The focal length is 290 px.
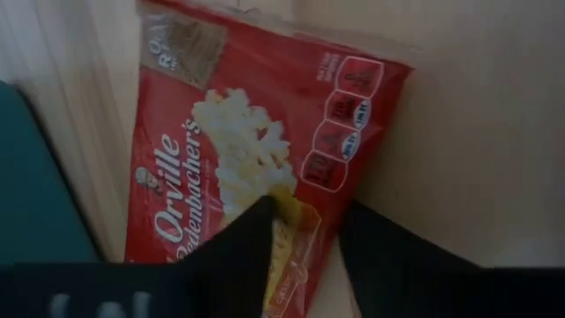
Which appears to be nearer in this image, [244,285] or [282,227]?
[244,285]

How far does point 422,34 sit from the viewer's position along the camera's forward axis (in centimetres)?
8.2

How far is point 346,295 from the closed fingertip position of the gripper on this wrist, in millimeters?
41

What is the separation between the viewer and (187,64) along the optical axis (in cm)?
11.1

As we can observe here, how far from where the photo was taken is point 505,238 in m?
0.086

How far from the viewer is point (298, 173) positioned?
0.097 m

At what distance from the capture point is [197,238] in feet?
0.422

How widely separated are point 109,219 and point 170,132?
10.4 centimetres

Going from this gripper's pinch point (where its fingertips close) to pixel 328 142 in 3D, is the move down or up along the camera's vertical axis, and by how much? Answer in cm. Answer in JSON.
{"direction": "up", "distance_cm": 2.5}

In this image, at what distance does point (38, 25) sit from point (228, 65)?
14.9 centimetres

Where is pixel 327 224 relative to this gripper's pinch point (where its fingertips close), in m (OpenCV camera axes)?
(0.005, 0.003, -0.012)

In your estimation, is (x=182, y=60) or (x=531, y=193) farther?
(x=182, y=60)

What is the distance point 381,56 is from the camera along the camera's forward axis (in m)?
0.088

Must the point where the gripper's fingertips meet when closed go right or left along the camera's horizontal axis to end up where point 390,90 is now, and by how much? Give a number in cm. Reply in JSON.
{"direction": "right", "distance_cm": 2.0}

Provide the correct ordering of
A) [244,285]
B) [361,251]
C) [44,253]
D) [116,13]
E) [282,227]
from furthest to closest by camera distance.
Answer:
[44,253] → [116,13] → [282,227] → [361,251] → [244,285]

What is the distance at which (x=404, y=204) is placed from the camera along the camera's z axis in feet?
0.319

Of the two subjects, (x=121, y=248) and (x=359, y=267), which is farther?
(x=121, y=248)

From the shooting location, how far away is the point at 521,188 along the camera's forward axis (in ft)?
0.266

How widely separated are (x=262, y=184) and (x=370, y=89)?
50mm

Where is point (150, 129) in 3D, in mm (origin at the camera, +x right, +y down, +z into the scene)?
(-59, -14, 126)

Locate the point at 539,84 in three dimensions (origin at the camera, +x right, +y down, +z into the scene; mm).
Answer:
(66, -20, 73)

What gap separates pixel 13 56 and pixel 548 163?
0.937 feet

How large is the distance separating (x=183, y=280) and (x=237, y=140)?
0.250 ft

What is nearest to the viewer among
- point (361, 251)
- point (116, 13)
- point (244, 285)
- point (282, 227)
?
point (244, 285)

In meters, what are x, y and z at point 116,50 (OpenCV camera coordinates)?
(-0.085, -0.056, 0.143)

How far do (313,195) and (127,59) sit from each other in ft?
0.384

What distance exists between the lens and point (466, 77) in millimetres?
80
